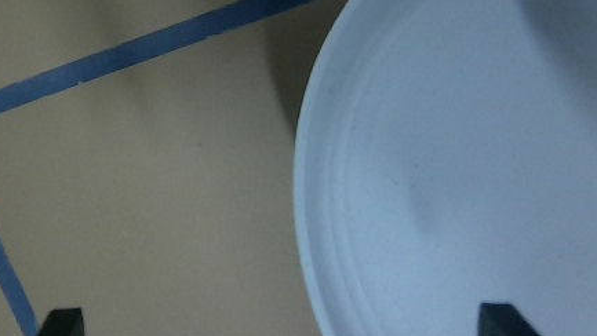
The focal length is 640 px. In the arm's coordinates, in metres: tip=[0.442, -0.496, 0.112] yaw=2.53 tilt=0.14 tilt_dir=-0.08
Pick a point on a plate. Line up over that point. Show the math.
Plate: at (479, 163)
Where the gripper would land: (288, 183)
Error right in the picture: about 0.069 m
Error up in the picture: about 0.017 m
Picture right, in the arm's axes = (cos(yaw), sin(yaw)) = (cos(2.53), sin(2.53)) = (-0.819, 0.574)
Picture up, in the arm's axes = (-sin(yaw), cos(yaw)) = (-0.574, -0.819)
Move = error right * picture right + error up * picture up = 0.069 * (-0.819, 0.574) + 0.017 * (-0.574, -0.819) = (-0.066, 0.026) m
Target = tip + move = (0.442, -0.496) + (-0.066, 0.026) = (0.376, -0.470) m
Distance to move = sqrt((-0.066)^2 + 0.026^2) = 0.071 m
Lined up before the move (within 0.02 m)? 0.071 >= 0.02, so no
